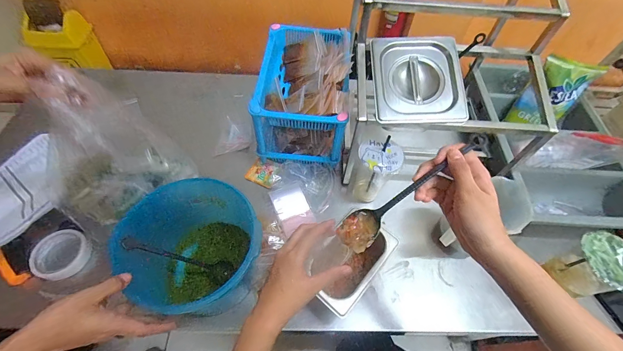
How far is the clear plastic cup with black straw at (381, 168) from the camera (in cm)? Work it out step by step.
Opposite edges: (376, 141), (367, 202)
True span ≈ 13.7 cm
Span in pixels = √((376 − 367)² + (202 − 141)²) = 62 px
Focal length ≈ 300 px
Distance from the camera = focal length × true span / span in pixels = 300 × 13.7 / 62 = 66.3 cm
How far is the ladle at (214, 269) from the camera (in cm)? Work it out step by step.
Opposite edges: (126, 237), (230, 276)
True span ≈ 19.6 cm
Span in pixels = √((230 − 126)² + (276 − 237)²) = 111 px
Distance from the camera = focal length × true span / span in pixels = 300 × 19.6 / 111 = 53.0 cm
